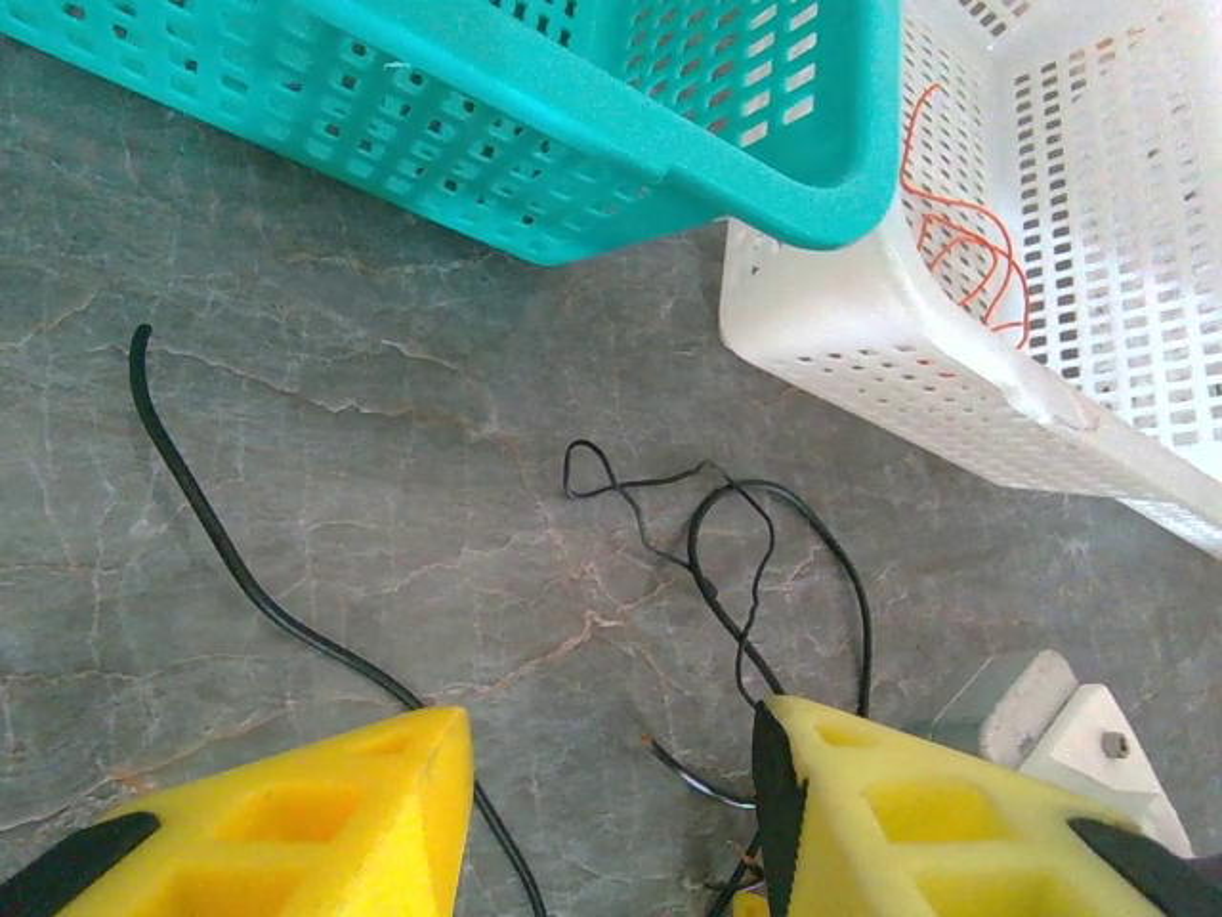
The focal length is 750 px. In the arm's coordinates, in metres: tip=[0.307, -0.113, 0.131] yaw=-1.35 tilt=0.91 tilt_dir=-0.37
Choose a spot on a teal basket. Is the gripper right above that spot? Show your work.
Teal basket: at (562, 132)
Spot straight below the gripper: (339, 702)
Offset right in the image: about -0.001 m
Offset up in the image: about 0.097 m
Image right, in the arm's axes = (cos(yaw), sin(yaw)) = (cos(-1.35), sin(-1.35)) = (0.219, -0.976)
Image up, in the arm's axes = (-sin(yaw), cos(yaw)) = (0.976, 0.219)
Move = offset right * image right + offset up * image up = -0.001 * (0.219, -0.976) + 0.097 * (0.976, 0.219) = (0.094, 0.022) m
New position = tip + move = (0.307, -0.113) + (0.094, 0.022) = (0.401, -0.091) m
Distance to move = sqrt(0.094^2 + 0.022^2) = 0.097 m
Lined up (within 0.02 m)? 0.097 >= 0.02, so no
